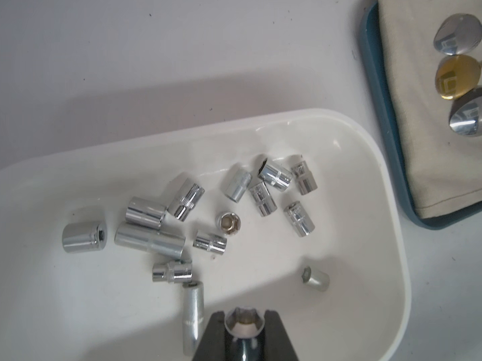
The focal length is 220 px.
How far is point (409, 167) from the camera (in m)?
0.224
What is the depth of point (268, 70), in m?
0.210
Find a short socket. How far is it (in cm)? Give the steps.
Pixel: (298, 217)
Opposite edges: (289, 204), (309, 234)
Apparent size = √((309 − 289)² + (234 − 204)²) = 36 px
Real size ≈ 3.1 cm
Distance = focal length × real size ÷ apparent size = 220 × 3.1 ÷ 36 = 18.9 cm
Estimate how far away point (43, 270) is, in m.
0.159
